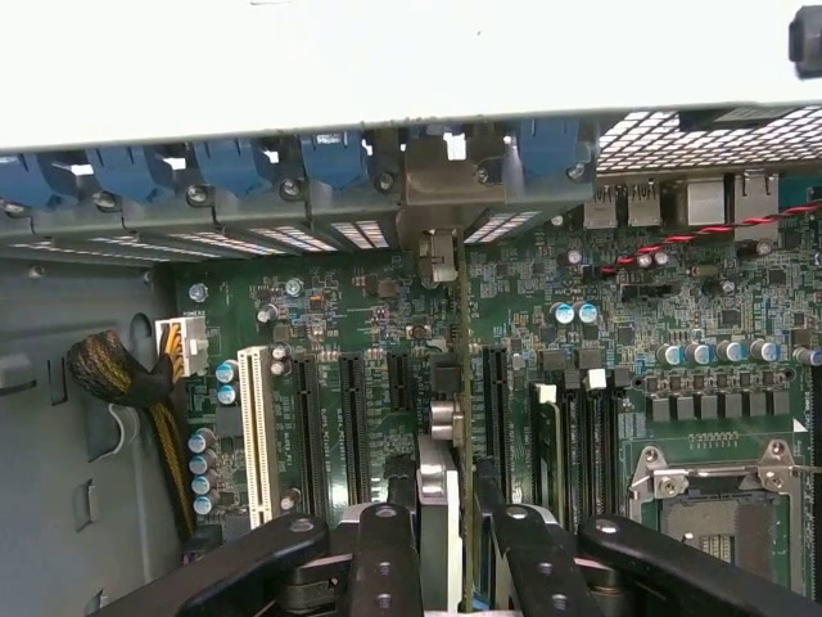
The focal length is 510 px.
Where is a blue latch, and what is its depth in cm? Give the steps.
Pixel: (238, 162)
Edge pixels: (199, 167), (270, 167)
Size in the image = 270 − 199 = 71 px
Real size ≈ 1.3 cm
Distance = focal length × real size ÷ size in the image = 510 × 1.3 ÷ 71 = 9.3 cm
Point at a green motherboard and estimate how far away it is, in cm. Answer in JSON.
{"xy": [371, 323], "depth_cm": 21.9}
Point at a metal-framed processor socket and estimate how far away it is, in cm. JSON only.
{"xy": [719, 503], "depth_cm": 22.0}
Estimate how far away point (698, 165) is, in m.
0.177
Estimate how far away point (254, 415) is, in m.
0.210
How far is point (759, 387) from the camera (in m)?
0.218
